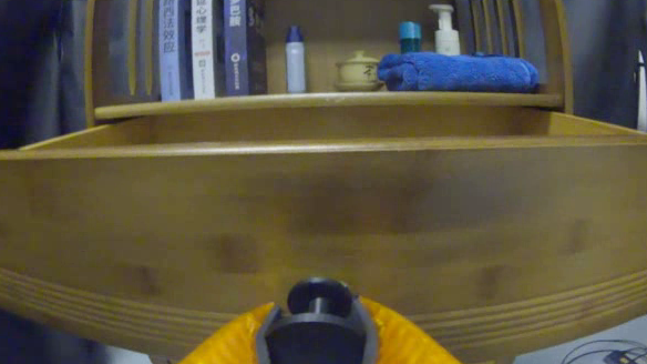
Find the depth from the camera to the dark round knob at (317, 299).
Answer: The dark round knob at (317, 299) lies at roughly 13.8 cm from the camera.
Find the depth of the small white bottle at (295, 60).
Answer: The small white bottle at (295, 60) lies at roughly 57.2 cm from the camera.
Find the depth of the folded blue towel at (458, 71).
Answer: The folded blue towel at (458, 71) lies at roughly 37.0 cm from the camera.
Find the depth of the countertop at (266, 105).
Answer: The countertop at (266, 105) lies at roughly 33.8 cm from the camera.
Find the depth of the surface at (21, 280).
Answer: The surface at (21, 280) lies at roughly 15.5 cm from the camera.
